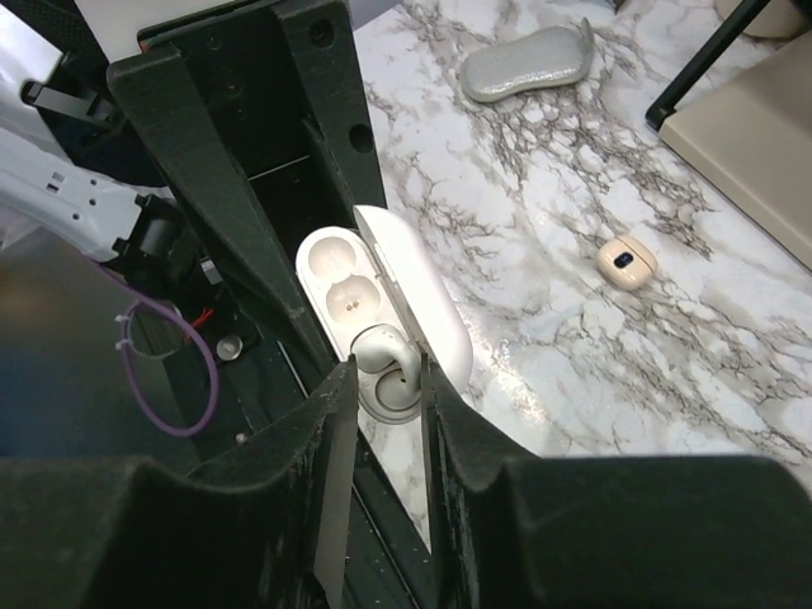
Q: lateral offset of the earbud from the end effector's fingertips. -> Left: 0.3 cm.
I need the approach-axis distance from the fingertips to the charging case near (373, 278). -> Approximately 2.7 cm.
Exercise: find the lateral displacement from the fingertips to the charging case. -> Left: 0.5 cm.
